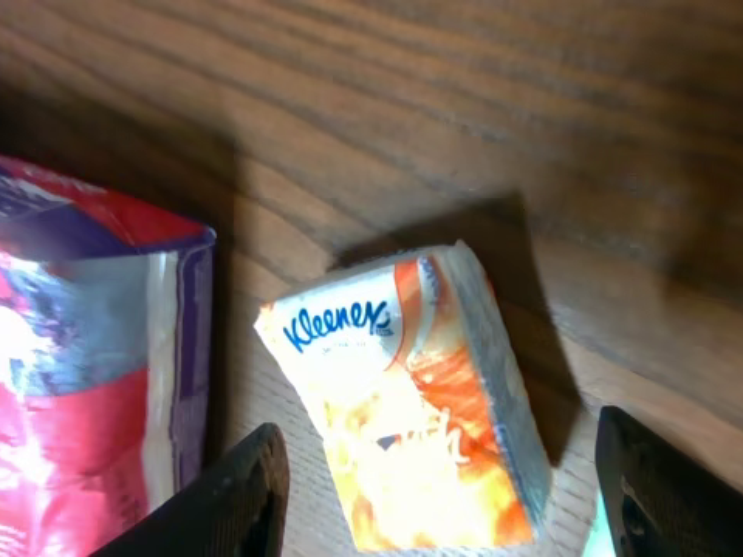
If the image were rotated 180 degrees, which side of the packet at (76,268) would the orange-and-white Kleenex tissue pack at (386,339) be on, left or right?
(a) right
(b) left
b
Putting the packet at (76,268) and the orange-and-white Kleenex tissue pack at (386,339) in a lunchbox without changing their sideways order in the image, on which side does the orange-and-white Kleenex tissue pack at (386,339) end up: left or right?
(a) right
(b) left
a
